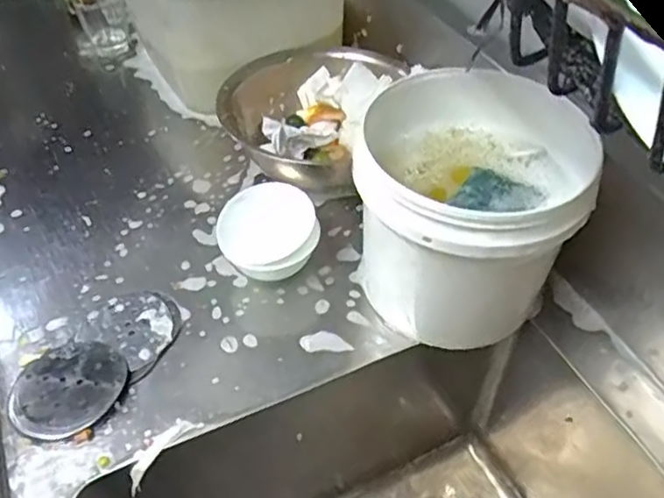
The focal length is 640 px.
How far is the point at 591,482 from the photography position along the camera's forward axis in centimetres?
82.3

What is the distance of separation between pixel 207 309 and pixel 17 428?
0.214m

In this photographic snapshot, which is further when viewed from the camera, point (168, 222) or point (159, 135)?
point (159, 135)

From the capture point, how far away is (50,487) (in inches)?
22.38

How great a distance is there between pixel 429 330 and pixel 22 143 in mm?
675

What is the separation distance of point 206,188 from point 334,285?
24.9 centimetres

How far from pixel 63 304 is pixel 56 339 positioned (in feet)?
0.170

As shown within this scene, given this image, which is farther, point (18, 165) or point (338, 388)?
point (18, 165)

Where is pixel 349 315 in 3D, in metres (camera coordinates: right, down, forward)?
(0.019, 0.072, 0.704)

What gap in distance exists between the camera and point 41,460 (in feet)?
1.919

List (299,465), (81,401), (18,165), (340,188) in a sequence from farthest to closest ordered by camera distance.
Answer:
(18,165), (340,188), (299,465), (81,401)

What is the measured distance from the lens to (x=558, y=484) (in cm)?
84.3

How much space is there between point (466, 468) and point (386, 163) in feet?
1.463

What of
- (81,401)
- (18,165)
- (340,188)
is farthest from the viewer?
(18,165)

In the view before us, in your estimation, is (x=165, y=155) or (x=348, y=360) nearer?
(x=348, y=360)

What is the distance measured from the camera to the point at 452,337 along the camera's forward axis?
65.5 cm

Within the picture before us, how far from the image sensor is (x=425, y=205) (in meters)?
0.527

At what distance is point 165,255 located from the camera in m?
0.776

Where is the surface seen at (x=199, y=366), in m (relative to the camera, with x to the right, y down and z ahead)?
(-0.135, 0.120, 0.652)

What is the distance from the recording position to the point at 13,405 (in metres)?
0.618

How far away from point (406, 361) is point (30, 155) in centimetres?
61.3

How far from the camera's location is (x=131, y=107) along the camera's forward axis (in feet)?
3.451

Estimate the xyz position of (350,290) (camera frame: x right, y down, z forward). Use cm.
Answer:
(2.1, 4.6, 71.8)
